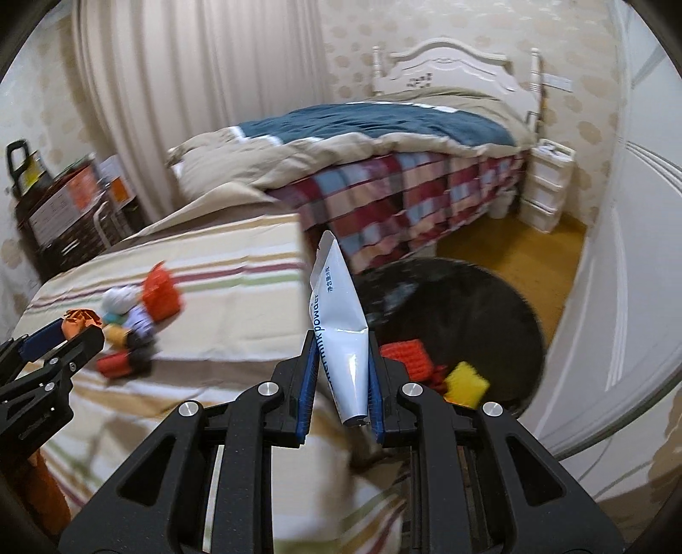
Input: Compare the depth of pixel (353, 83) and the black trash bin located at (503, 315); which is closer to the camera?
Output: the black trash bin located at (503, 315)
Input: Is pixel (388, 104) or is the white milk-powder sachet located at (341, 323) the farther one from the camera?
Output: pixel (388, 104)
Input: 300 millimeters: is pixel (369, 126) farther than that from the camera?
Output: yep
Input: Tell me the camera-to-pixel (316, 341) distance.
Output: 107 millimeters
